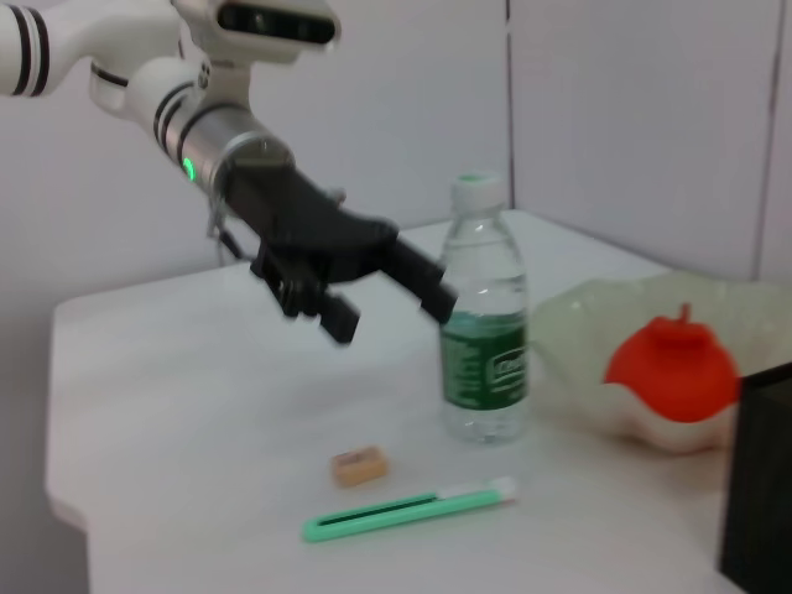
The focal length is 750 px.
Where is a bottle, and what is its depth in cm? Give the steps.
Pixel: (484, 329)
Edges: (483, 176), (483, 442)
Span in pixels = 442 − 176 = 266 px
Physical span ≈ 17.8 cm
Distance from the camera = focal length × physical span ÷ span in pixels = 750 × 17.8 ÷ 266 = 50.2 cm
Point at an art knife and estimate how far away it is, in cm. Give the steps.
Pixel: (410, 510)
Edges: (303, 532), (515, 488)
Span in pixels = √((515 − 303)² + (532 − 488)²) = 217 px
Physical span ≈ 12.9 cm
Distance from the camera = focal length × physical span ÷ span in pixels = 750 × 12.9 ÷ 217 = 44.6 cm
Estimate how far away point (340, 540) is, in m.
0.43
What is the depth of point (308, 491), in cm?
47.5
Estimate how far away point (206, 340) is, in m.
0.71
